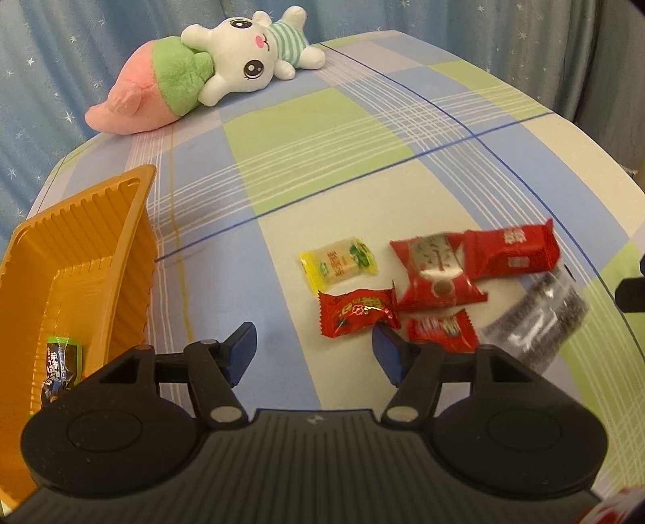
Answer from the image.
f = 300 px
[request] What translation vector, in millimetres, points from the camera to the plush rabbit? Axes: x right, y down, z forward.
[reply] (-129, -238, 337)
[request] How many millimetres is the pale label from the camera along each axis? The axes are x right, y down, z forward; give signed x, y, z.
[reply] (64, 10, 148)
